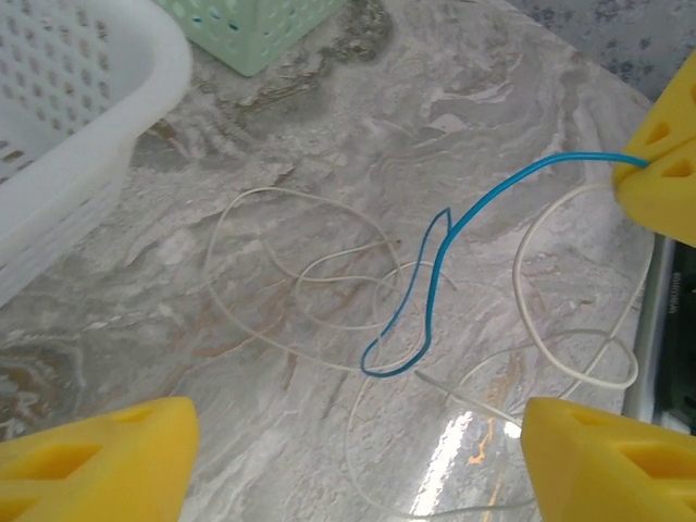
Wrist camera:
**Question:** need to line the fingers up with the teal basket @ 245,33, which way, left or right?
**Answer:** left

**Question:** Say whether the white basket @ 92,70 is less than 30 cm from the pincer tips. (Y/N)
**Answer:** Y

**Question:** In the direction the fingers point, how far is the teal basket @ 245,33 ahead of the jaws? A rough figure will do.
**Answer:** 24 cm

**Question:** Check the wrist cam and decide if the hand goes up or down to aim at the teal basket @ 245,33.
**Answer:** up

